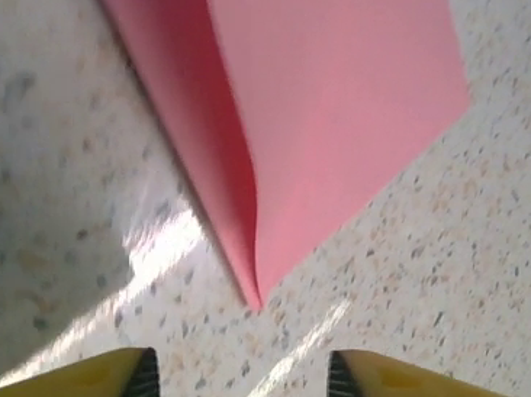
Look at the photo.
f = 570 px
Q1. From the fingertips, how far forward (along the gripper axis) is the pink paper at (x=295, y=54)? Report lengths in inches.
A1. Still 2.3 in.

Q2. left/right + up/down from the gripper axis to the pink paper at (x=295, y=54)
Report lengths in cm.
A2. Move the gripper 1.1 cm right and 3.8 cm up.

